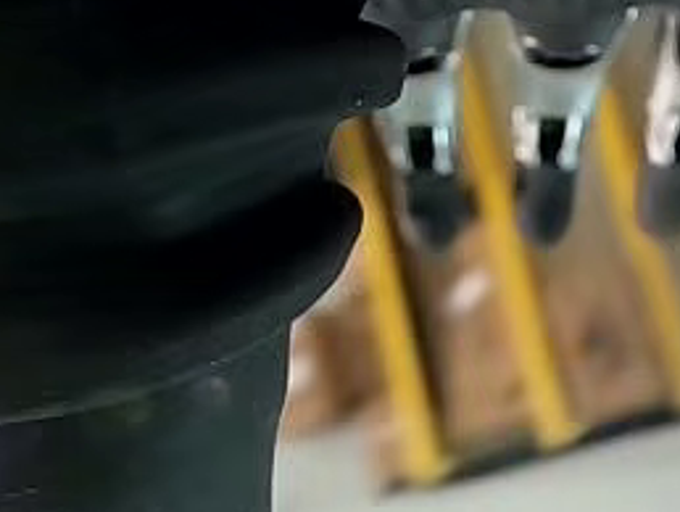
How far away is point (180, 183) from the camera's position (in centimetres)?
6.0

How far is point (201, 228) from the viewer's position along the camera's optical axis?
6.5cm

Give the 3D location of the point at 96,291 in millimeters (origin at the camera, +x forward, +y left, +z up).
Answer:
(61, 17, -3)

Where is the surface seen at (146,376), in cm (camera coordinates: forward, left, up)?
(6.2, 1.4, -0.9)

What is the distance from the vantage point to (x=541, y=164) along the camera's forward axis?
0.173 meters

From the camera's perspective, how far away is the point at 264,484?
8.2 cm

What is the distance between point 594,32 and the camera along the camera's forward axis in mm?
123

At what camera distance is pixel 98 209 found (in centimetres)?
5.8

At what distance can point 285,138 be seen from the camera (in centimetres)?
6.6

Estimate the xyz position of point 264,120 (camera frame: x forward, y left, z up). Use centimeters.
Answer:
(6.1, 0.5, 1.0)

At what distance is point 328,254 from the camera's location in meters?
0.073

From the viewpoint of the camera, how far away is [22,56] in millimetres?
51
